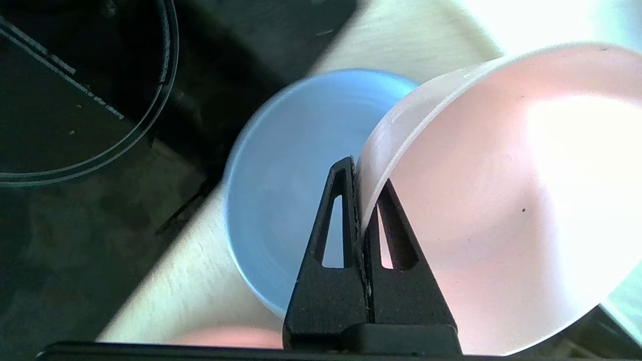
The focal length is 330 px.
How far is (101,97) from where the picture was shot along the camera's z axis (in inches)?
8.05

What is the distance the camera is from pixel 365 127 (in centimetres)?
24.8

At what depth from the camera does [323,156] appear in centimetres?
24.1

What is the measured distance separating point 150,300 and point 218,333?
0.173 ft

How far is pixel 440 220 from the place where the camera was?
168 mm

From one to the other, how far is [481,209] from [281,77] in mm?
157

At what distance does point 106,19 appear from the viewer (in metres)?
0.201

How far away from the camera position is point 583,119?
137 millimetres

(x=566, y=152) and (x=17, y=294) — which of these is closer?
(x=566, y=152)

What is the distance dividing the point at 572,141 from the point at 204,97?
211 millimetres

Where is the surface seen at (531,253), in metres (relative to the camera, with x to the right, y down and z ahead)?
(0.100, 0.033, 0.156)

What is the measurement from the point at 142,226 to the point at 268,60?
0.469 ft

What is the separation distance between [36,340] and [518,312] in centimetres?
28.1

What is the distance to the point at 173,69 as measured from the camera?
217 mm

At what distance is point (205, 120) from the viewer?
0.224 meters

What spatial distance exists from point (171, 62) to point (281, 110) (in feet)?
0.259

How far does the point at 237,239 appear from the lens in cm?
21.8

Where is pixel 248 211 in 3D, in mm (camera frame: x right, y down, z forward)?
(-50, 18, 218)

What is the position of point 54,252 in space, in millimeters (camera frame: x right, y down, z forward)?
(-171, 43, 206)

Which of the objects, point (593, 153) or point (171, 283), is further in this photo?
point (171, 283)

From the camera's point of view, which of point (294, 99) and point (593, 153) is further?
point (294, 99)
